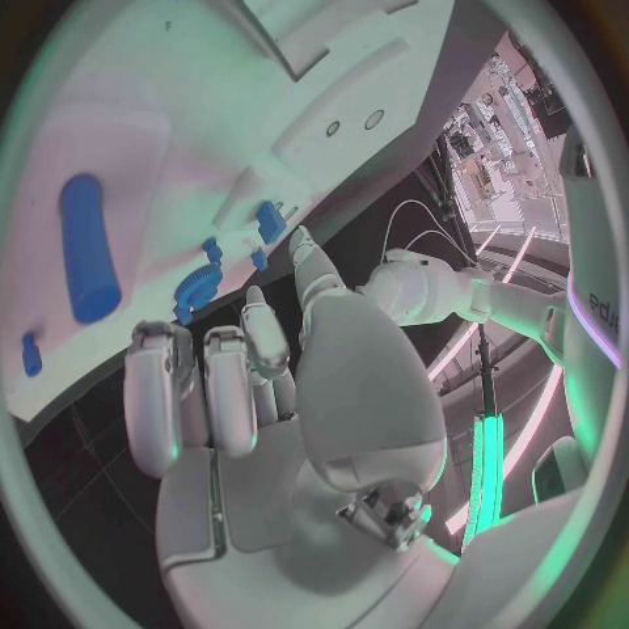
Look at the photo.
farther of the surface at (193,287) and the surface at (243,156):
The surface at (193,287)
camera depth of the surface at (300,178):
15.2 centimeters
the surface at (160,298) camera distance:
14.2 centimeters
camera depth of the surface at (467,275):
31.1 centimeters
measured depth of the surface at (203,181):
8.3 centimeters
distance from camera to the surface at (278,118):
7.9 centimeters
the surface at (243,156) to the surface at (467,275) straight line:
46.6 centimeters
